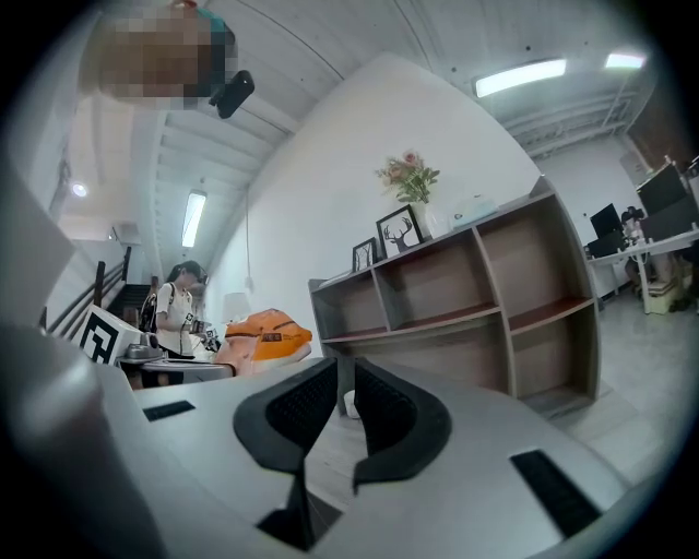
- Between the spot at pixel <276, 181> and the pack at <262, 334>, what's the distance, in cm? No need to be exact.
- 153 centimetres.
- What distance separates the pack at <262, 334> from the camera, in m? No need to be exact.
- 0.17 metres.
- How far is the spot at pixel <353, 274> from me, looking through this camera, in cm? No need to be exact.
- 58 centimetres.
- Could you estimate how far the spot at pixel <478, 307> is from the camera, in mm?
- 404 millimetres.
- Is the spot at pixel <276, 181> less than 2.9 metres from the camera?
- Yes.
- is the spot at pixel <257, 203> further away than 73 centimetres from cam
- Yes.
